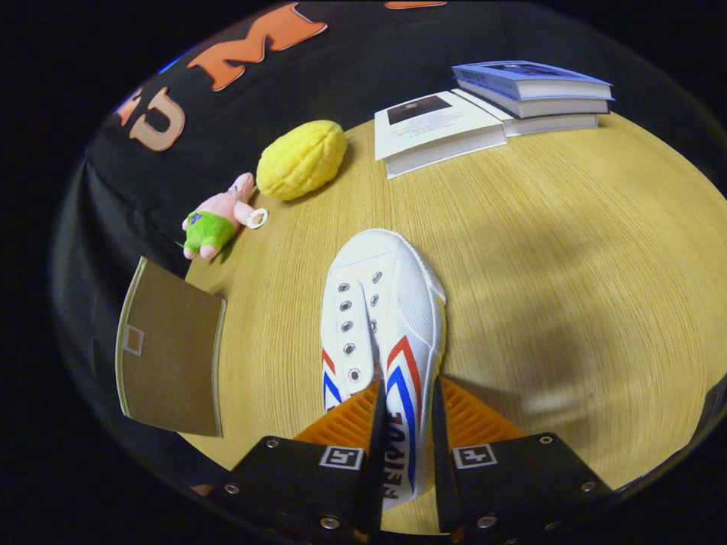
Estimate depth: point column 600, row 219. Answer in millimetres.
131 millimetres
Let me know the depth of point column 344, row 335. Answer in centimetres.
15.1 centimetres
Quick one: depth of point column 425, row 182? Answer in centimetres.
26.3 centimetres
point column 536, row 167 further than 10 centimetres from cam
Yes
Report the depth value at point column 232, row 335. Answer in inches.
12.7 inches
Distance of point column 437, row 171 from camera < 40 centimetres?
Yes
